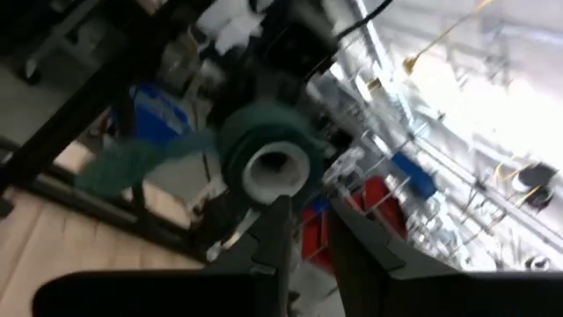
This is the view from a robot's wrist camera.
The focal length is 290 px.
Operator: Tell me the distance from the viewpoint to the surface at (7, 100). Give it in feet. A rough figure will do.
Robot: 5 ft or so.
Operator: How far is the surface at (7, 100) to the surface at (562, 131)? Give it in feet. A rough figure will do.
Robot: I'd say 15 ft.
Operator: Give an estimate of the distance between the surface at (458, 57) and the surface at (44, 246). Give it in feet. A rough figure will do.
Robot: That's roughly 13 ft.
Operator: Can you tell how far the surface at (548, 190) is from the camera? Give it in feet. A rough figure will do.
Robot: About 11 ft.
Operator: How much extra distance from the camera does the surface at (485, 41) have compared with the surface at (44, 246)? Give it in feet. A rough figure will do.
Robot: Around 8 ft deeper.
